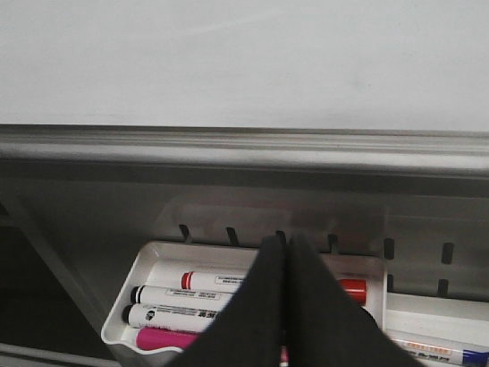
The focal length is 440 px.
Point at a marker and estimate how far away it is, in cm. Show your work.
Position in the image: (180, 319)
Endpoints: (168, 329), (170, 307)
Size in pixels = √((170 − 168)² + (329 − 307)²) = 22 px
Actual size ≈ 1.6 cm
Depth = focal length × actual size ÷ size in pixels = 440 × 1.6 ÷ 22 = 32.0 cm
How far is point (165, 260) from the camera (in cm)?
36.1
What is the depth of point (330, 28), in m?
0.222
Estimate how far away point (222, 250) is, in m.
0.351
